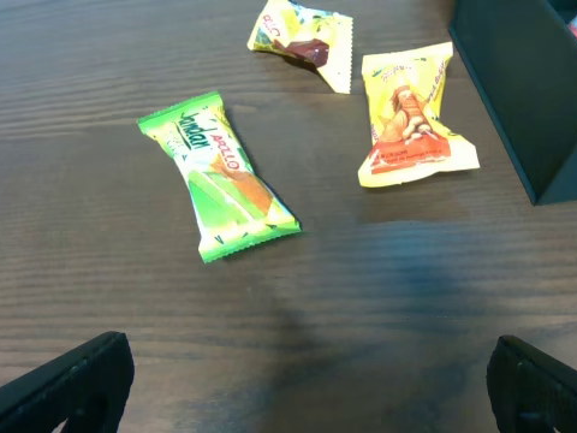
Operator: depth check: pixel (112, 389) vs pixel (170, 45), which is farther
Robot: pixel (170, 45)
Operator: How far is pixel (128, 227) located from pixel (112, 389)? No need to be exact. Spell it out.
Robot: seven inches
Operator: Tell me the distance between the camera and pixel (128, 227). No need to be exact. Spell it out.
Robot: ten inches
Operator: Pixel (170, 45) is how far from pixel (302, 165)? No need to be exact. Spell it out.
Robot: eight inches
